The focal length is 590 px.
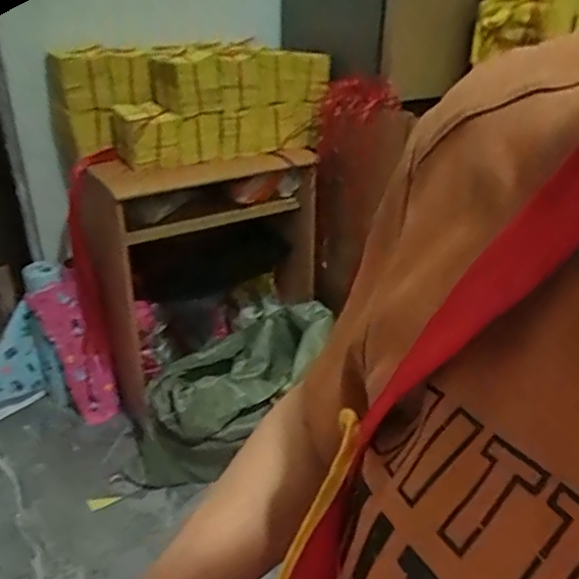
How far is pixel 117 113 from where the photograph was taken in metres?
1.56

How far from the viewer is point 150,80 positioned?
1.75 metres

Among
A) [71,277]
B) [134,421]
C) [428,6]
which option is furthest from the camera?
[134,421]

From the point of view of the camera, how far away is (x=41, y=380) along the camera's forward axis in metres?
1.95

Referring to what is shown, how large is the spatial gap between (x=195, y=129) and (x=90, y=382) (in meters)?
0.92

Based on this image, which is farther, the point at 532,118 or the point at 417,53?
the point at 417,53

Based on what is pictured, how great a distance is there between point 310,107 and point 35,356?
1187 millimetres

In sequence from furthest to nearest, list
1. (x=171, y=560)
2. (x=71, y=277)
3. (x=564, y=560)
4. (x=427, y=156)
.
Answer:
(x=71, y=277), (x=171, y=560), (x=427, y=156), (x=564, y=560)

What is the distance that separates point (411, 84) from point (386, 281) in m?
1.50

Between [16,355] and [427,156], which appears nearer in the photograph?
[427,156]

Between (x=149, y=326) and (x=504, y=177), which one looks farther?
(x=149, y=326)

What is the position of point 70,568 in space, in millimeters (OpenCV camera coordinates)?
(-544, 694, 1458)

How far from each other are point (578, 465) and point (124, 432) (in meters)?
1.92

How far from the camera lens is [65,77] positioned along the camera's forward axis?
1.45 metres

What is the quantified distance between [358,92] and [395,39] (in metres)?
0.17

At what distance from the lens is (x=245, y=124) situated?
1.70 m

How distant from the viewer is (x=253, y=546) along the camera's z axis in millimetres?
328

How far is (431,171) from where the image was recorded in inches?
9.17

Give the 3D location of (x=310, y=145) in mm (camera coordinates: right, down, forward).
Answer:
(62, -427, 1737)

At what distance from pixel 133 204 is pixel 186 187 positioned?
17.6cm

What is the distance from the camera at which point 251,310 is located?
207.5 cm

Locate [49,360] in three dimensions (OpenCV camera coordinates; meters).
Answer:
(-0.784, 0.231, 1.913)

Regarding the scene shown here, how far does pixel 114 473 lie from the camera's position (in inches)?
68.55
